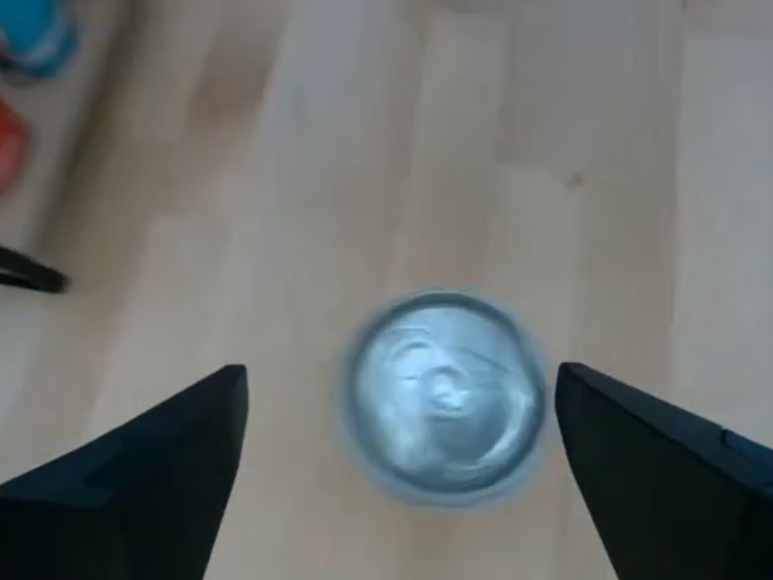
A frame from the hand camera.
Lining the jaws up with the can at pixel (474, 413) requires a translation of 0.048 m to the right and 0.075 m down.
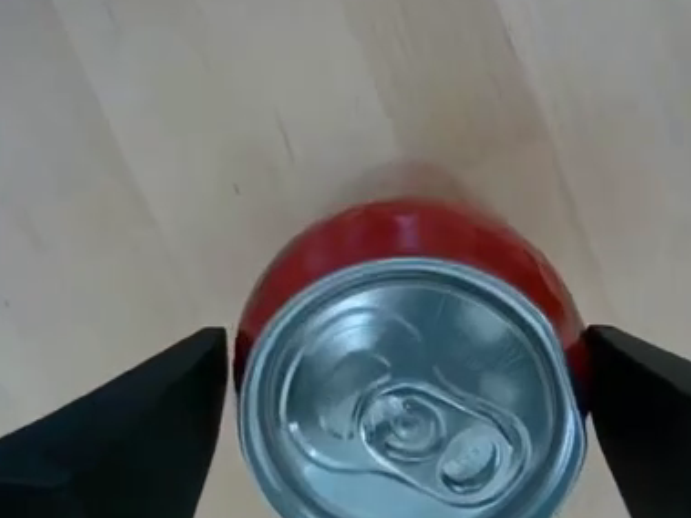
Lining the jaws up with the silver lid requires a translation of 0.011 m to the right and 0.001 m down.
